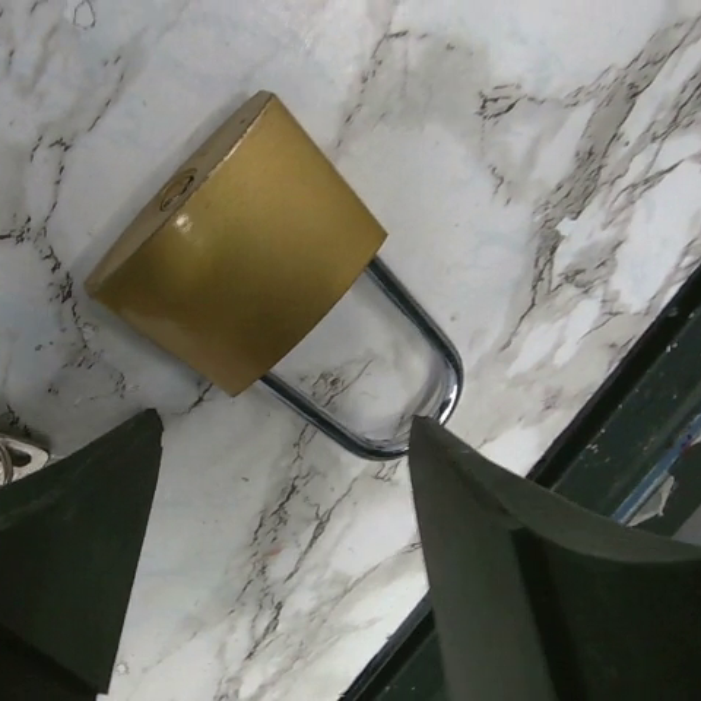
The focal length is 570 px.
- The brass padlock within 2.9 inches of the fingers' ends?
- yes
